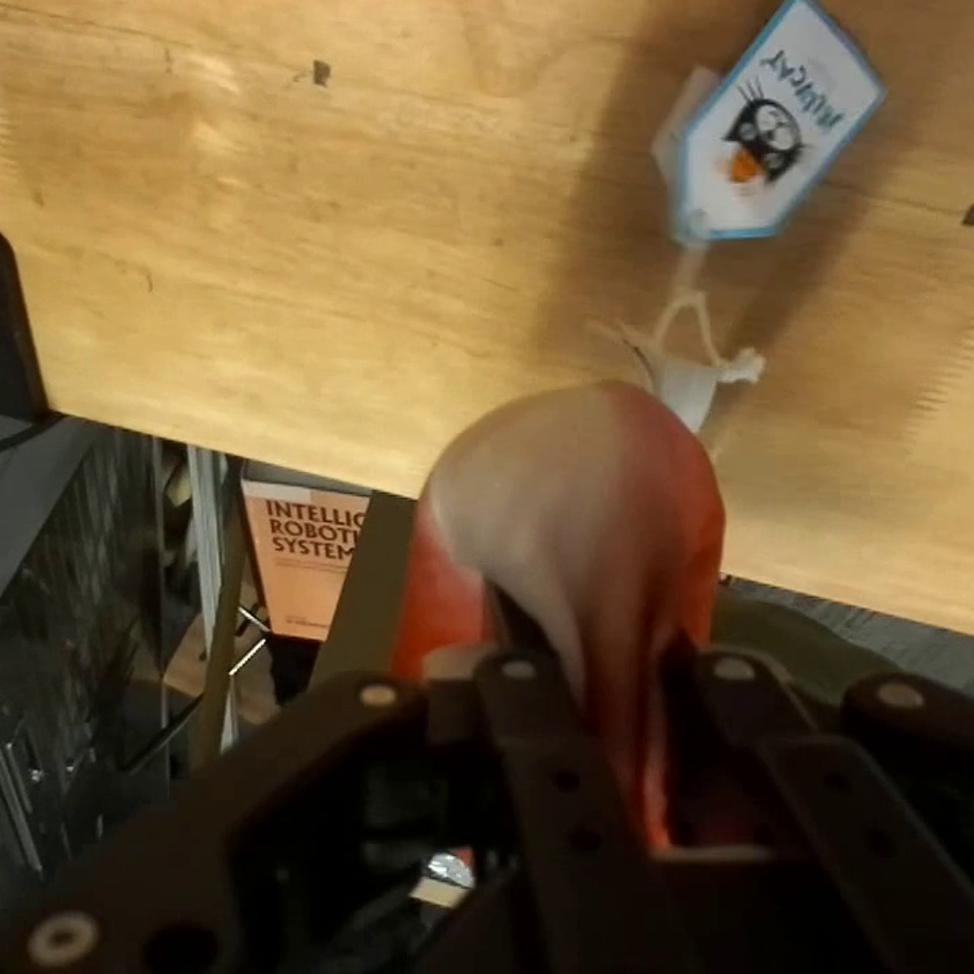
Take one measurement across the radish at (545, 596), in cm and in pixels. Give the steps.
Actual span ≈ 5.2 cm
Edges: (408, 570), (709, 627)
Span in the image = √((709 - 408)² + (627 - 570)²) = 306 px
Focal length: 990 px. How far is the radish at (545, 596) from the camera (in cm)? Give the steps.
Distance from the camera = focal length × actual span / span in the image = 990 × 5.2 / 306 = 16.8 cm
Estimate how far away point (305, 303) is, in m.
0.30
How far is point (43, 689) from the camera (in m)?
1.27
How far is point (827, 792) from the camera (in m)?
0.10
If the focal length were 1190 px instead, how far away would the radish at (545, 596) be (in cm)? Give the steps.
Distance from the camera = focal length × actual span / span in the image = 1190 × 5.2 / 306 = 20.2 cm
